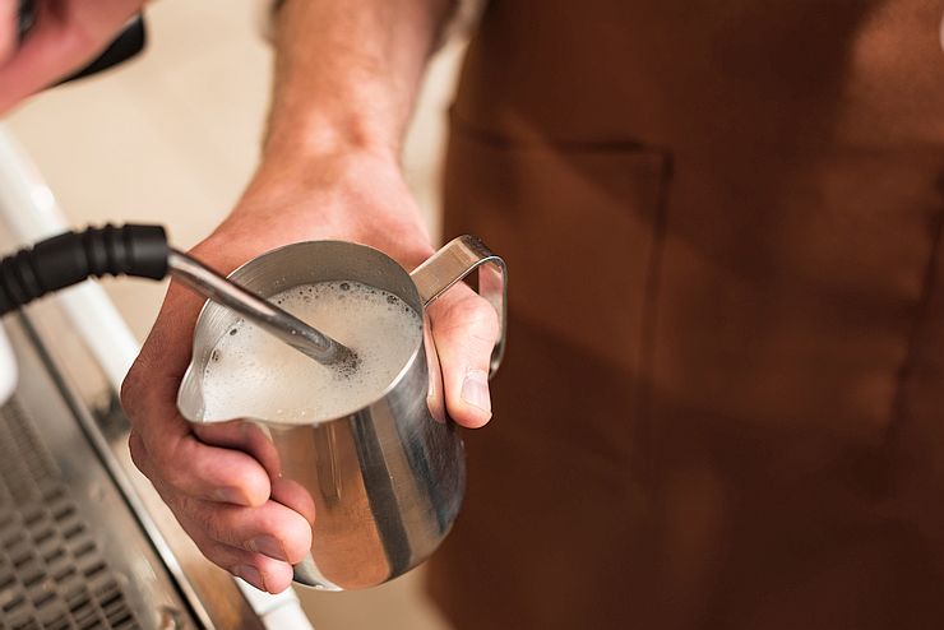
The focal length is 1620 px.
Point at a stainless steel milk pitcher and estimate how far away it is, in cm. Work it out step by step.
Pixel: (376, 443)
Edge pixels: (354, 244), (371, 583)
Size in pixels = √((371 - 354)² + (583 - 244)²) = 339 px
Physical size ≈ 11.5 cm
Depth = focal length × physical size / size in pixels = 1620 × 11.5 / 339 = 55.0 cm
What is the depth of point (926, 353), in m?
0.655
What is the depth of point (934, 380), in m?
0.657
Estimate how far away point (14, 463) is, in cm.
65.0
